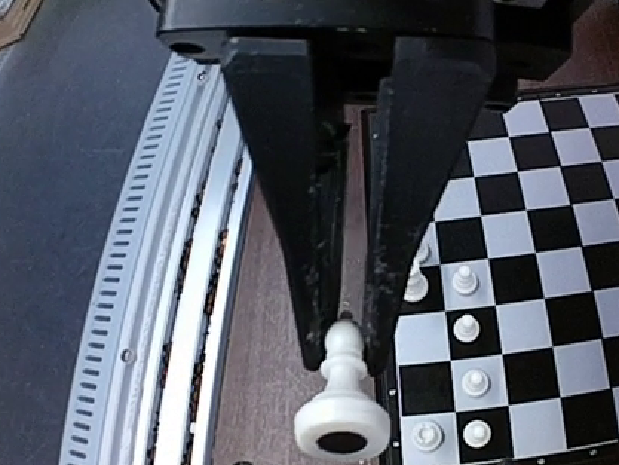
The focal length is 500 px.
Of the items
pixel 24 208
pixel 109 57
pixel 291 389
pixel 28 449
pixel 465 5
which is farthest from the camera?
pixel 109 57

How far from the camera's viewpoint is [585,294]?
278mm

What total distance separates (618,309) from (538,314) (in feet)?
0.17

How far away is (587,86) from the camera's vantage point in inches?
13.55

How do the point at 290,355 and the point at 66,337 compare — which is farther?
the point at 66,337

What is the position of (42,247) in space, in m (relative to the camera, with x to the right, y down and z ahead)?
(-0.255, 0.015, 0.436)

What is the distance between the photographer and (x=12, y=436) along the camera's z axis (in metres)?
0.36

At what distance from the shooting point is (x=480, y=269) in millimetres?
305

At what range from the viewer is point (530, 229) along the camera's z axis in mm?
307

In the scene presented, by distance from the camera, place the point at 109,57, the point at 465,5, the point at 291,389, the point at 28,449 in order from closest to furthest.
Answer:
the point at 465,5 < the point at 291,389 < the point at 28,449 < the point at 109,57

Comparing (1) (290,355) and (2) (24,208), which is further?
(2) (24,208)

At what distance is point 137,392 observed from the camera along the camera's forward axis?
0.34 meters

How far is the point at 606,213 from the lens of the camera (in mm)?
296

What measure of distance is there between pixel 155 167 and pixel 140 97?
0.10 m

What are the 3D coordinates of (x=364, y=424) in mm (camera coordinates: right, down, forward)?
(10, 37, 91)

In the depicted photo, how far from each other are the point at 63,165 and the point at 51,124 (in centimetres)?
8.0

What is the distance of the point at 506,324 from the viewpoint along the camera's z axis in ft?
0.94

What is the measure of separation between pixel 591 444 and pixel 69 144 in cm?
52.9

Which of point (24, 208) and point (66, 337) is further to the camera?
point (24, 208)

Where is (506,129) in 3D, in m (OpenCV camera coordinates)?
(0.144, -0.075, 0.346)

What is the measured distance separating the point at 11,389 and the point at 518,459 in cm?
39.9

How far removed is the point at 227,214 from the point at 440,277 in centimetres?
17.9

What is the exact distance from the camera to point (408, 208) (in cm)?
10.1
